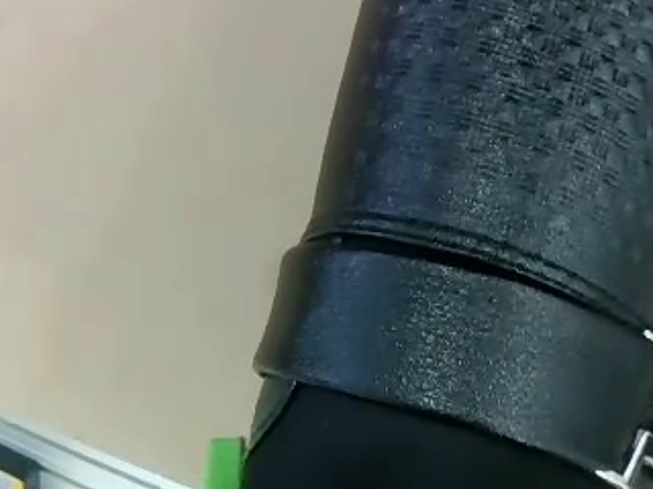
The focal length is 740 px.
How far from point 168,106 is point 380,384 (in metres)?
0.112

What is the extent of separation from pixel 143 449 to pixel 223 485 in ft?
0.396

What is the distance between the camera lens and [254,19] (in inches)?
6.91

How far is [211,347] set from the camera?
0.221 metres

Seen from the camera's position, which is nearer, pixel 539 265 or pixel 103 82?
pixel 539 265

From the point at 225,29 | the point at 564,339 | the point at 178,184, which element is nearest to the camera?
the point at 564,339

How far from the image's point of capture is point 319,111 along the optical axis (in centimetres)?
18.2

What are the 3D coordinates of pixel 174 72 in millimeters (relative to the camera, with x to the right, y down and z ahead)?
(-39, -45, 187)

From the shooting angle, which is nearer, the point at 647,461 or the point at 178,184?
the point at 647,461

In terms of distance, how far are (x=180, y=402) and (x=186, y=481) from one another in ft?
0.122

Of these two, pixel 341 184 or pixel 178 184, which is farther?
pixel 178 184

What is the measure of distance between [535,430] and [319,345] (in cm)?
3.5

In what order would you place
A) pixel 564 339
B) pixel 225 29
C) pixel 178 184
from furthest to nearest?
pixel 178 184 > pixel 225 29 > pixel 564 339

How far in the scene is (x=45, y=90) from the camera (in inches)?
7.82

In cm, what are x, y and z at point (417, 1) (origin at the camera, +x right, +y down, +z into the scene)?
(1.5, -3.8, 11.2)

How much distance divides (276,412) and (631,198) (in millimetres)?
66

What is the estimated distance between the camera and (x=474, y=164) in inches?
4.19

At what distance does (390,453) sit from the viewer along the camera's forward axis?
0.109 m

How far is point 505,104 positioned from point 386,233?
0.086 feet

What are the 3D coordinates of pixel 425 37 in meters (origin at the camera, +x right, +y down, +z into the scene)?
(0.015, -0.032, 0.111)

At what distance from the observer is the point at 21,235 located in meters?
0.223

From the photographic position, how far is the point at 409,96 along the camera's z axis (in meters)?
0.112

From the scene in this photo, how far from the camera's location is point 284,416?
11.9 cm
